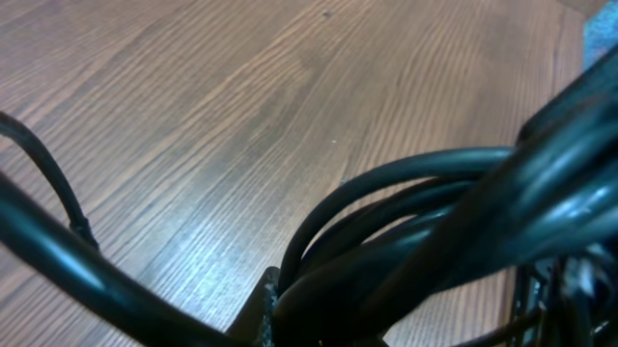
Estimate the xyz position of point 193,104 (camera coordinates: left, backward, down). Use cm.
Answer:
(12.2, -32.8, -7.3)

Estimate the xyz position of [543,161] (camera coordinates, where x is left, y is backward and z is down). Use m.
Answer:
(-0.037, -0.050, -0.002)

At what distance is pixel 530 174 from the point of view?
50 millimetres

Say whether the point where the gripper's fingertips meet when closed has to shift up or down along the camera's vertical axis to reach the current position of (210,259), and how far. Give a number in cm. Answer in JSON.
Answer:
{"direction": "down", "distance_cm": 3.7}

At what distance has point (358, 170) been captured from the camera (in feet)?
1.088

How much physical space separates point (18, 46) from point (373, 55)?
0.400 metres

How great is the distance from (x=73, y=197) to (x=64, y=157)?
45 mm

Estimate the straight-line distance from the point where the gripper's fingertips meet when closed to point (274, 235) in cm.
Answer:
18.7

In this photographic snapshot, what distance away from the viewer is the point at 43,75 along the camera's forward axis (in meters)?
0.306

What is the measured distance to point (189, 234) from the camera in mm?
263

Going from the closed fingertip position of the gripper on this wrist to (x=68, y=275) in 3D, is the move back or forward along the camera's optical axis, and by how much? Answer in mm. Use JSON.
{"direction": "back", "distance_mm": 54}

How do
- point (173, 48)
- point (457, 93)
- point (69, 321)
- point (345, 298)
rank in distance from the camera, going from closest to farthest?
point (345, 298), point (69, 321), point (173, 48), point (457, 93)

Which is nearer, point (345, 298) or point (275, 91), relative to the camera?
point (345, 298)

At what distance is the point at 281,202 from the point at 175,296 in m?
0.116

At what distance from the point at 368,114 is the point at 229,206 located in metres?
0.197

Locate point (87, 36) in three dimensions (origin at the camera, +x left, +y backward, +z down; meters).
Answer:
(0.245, -0.341, -0.152)

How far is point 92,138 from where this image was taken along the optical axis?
0.937ft

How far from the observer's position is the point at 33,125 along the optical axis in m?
0.279

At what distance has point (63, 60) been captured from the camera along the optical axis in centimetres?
32.0

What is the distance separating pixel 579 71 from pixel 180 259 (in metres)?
0.671

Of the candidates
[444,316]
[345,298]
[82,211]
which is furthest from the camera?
[444,316]

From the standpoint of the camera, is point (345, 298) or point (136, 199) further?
point (136, 199)

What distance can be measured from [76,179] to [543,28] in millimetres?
751

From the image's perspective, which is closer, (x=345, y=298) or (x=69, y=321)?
(x=345, y=298)

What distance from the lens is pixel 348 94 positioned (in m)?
0.382

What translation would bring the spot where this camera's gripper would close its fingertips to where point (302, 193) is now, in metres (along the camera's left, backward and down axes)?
(0.006, -0.209, -0.015)

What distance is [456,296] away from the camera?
287mm
